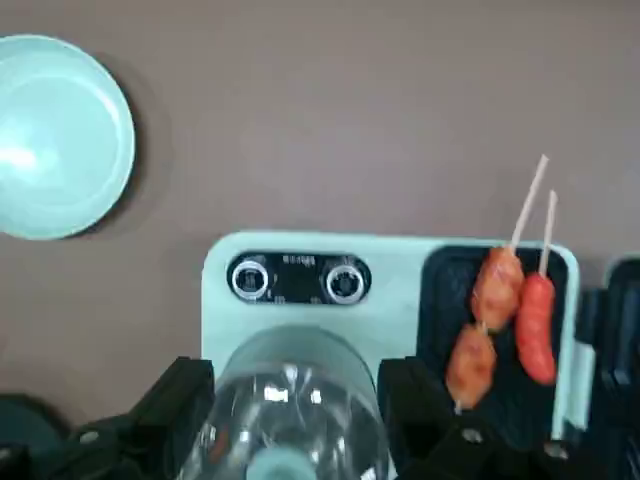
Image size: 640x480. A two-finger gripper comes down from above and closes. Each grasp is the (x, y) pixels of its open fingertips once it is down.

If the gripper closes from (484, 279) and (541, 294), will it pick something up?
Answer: No

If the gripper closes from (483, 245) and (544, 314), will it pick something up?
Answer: No

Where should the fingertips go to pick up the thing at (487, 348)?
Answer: [[467, 273], [558, 300]]

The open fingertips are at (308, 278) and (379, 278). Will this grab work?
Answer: Yes

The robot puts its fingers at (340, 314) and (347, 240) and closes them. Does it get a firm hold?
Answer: No

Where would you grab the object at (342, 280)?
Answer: [[305, 281], [382, 281]]

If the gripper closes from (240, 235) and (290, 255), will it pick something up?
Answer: No

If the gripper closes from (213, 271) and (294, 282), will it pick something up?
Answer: Yes

